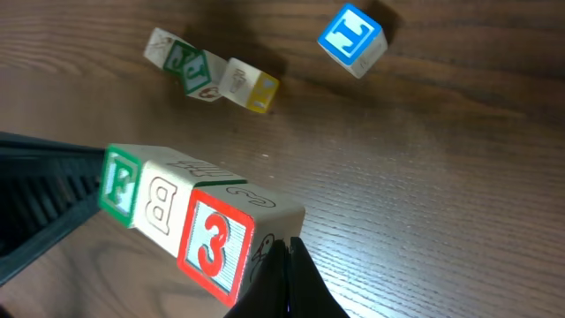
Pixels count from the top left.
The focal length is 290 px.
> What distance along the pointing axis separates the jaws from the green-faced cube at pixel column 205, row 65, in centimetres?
16.7 centimetres
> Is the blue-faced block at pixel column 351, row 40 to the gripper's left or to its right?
Right
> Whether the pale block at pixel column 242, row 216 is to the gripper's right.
No
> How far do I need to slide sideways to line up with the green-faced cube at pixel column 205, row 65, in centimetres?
6.1 centimetres to the left
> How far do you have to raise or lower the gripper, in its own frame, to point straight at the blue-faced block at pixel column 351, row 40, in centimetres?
6.4 centimetres up
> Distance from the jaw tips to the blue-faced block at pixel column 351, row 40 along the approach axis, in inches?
4.6 inches
